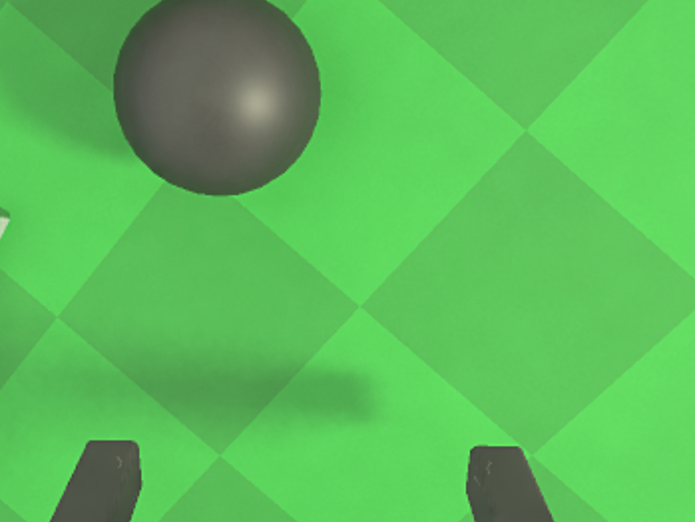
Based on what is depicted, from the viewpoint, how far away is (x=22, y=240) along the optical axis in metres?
0.163

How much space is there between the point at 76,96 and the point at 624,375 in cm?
14.0

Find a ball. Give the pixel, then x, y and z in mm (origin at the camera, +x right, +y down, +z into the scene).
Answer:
[218,90], at (-22, -28, 112)

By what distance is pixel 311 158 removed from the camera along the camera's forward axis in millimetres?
153

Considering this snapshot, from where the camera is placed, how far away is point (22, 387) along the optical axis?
17.3 cm

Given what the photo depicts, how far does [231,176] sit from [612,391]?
10.0 centimetres

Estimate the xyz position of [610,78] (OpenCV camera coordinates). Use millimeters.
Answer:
(54, -38, 144)

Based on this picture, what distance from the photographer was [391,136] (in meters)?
0.150

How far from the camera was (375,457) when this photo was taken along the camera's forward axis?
6.67 inches

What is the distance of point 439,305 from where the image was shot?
0.521ft

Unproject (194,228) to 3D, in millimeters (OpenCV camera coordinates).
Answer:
(-36, -8, 159)

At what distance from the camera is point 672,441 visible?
162 millimetres

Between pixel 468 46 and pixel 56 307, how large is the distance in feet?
0.379

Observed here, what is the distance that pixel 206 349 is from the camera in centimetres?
16.6
